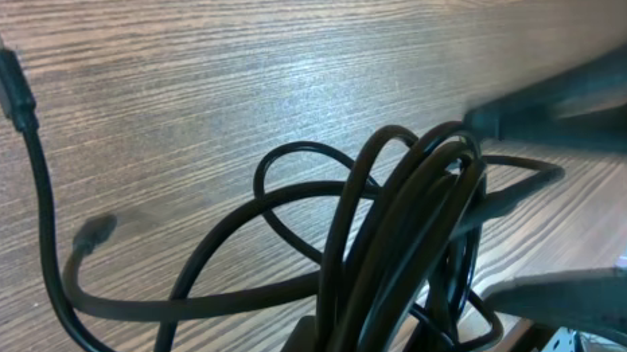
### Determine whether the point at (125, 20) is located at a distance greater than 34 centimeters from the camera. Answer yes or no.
no

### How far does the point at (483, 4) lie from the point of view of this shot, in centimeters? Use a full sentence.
From the lens, the point at (483, 4) is about 38.5 centimeters away.

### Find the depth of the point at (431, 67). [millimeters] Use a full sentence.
Seen from the camera, the point at (431, 67) lies at a depth of 341 millimeters.

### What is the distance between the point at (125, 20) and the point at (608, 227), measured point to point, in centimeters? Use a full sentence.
A straight line from the point at (125, 20) to the point at (608, 227) would be 68.0 centimeters long.

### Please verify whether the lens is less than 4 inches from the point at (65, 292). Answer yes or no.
no

